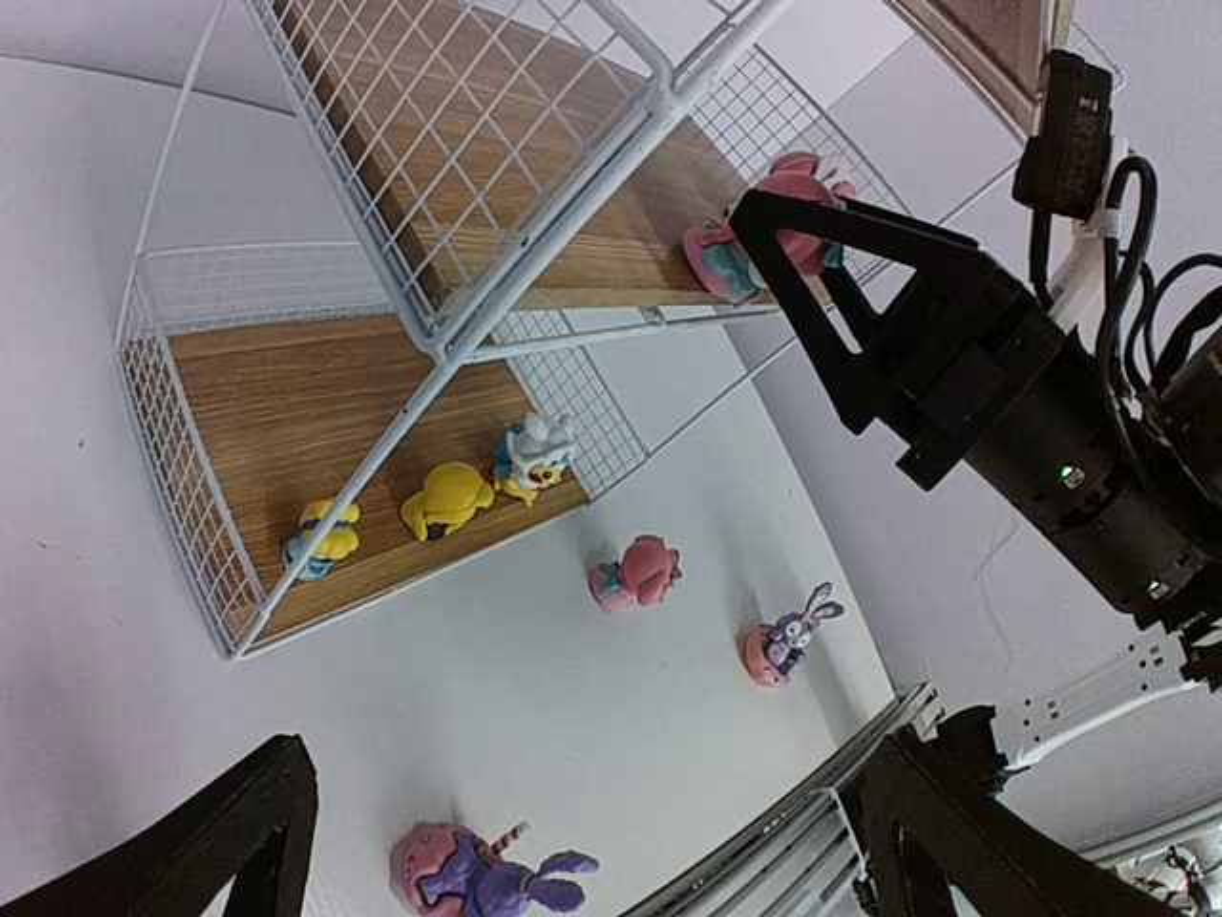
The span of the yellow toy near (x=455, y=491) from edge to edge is 0.033 m.
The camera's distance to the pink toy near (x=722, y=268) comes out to 0.226 m.
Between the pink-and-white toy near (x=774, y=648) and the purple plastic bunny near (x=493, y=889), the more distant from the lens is the pink-and-white toy.
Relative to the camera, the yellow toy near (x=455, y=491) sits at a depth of 0.355 m.
